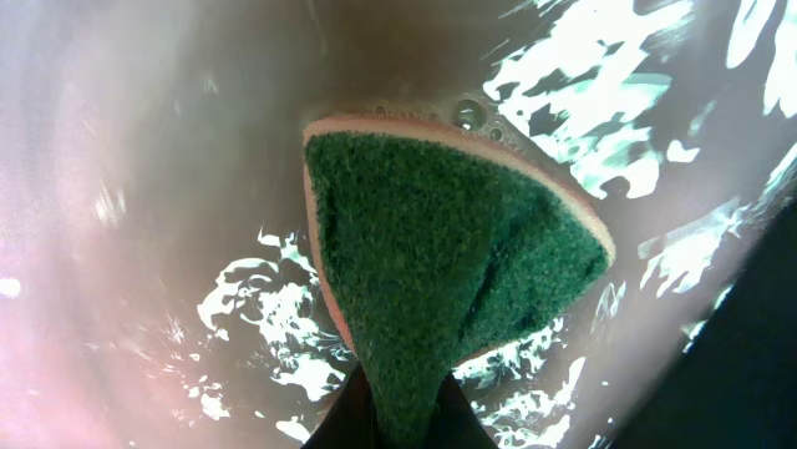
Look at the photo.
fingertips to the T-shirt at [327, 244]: no T-shirt in this image
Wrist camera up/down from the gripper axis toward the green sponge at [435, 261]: up
